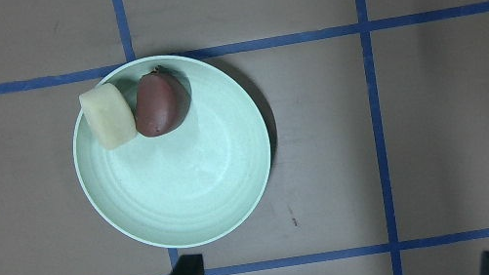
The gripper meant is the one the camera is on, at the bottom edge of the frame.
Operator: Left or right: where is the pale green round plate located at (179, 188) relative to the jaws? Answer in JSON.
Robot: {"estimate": "left"}
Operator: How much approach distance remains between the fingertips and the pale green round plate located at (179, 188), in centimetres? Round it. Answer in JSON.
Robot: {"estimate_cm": 32}
